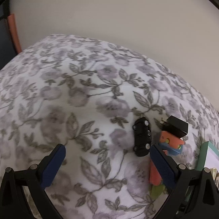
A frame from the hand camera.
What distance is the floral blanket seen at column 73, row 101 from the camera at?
22.3 centimetres.
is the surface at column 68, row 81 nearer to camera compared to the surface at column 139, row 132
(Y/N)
N.
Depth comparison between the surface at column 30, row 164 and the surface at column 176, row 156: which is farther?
The surface at column 176, row 156.
